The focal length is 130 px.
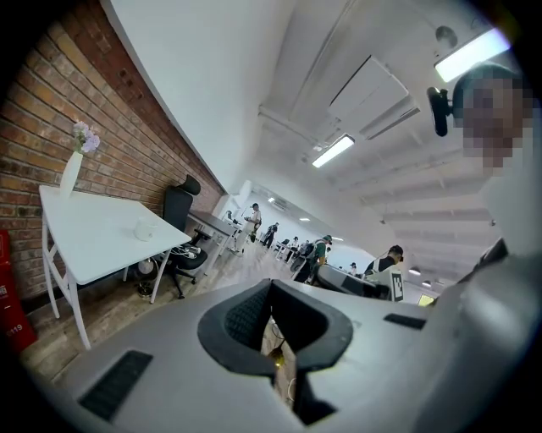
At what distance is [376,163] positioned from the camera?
2236mm

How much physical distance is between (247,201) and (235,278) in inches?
143.04

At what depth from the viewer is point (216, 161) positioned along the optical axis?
5.508 ft

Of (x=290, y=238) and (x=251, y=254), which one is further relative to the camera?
(x=290, y=238)

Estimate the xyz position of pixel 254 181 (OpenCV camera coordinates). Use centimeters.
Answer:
(-48.7, -105.3, 367.4)

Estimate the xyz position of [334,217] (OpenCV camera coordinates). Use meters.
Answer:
(2.137, 0.024, 4.027)

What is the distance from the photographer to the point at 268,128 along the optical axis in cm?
266.2

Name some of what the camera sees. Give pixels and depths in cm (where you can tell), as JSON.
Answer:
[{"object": "cup", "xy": [144, 228]}, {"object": "black office chair", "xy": [178, 207], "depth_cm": 126.9}]

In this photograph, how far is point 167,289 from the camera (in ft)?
3.53

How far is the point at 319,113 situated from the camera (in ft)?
5.88

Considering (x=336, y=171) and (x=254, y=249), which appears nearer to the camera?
(x=336, y=171)

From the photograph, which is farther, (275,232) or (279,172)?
(275,232)

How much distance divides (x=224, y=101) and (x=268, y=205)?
15.503 feet

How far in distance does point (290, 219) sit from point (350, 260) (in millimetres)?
3081

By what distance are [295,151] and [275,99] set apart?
1.44 metres

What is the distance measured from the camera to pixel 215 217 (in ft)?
8.82

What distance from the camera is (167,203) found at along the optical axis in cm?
107.1

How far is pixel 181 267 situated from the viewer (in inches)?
41.10
